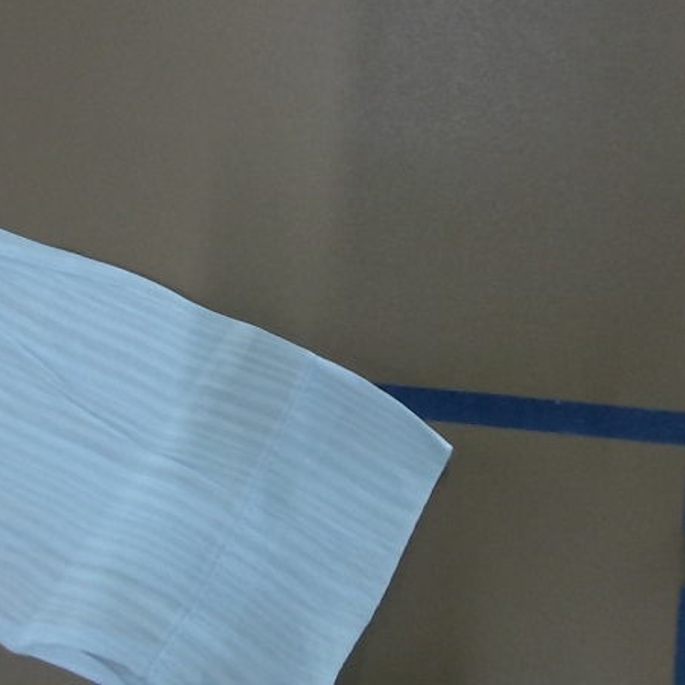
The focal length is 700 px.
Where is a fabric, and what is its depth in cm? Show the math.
Position in the image: (137, 487)
Edges: (23, 651), (176, 295)
Apparent span = √((176 − 23)² + (651 − 295)²) = 387 px
True span ≈ 12.0 cm
Distance = focal length × true span ÷ apparent span = 700 × 12.0 ÷ 387 = 21.7 cm
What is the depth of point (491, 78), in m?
0.22
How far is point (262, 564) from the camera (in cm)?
21.3
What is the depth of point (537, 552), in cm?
20.9
